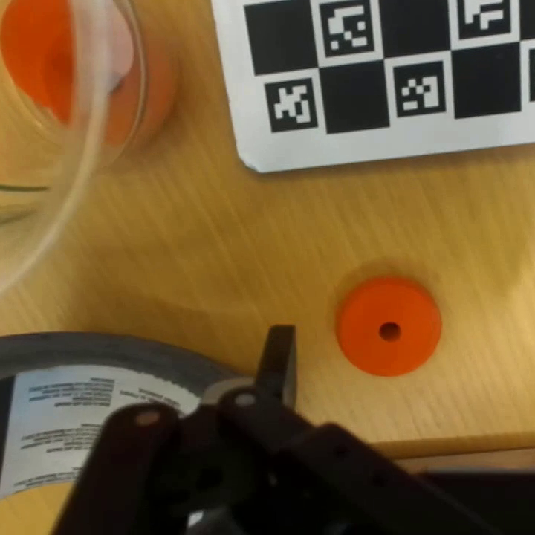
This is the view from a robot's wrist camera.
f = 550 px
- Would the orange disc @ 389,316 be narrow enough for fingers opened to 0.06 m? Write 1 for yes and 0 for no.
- 1
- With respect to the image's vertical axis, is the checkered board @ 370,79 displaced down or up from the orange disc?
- Up
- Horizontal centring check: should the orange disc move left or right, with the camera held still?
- Left
